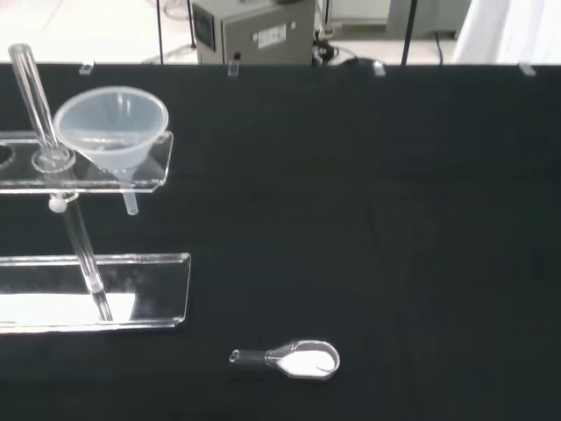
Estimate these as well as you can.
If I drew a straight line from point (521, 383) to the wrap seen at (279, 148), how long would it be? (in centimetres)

Not in view

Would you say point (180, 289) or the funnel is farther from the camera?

point (180, 289)

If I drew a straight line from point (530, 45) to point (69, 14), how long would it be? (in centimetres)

228.6

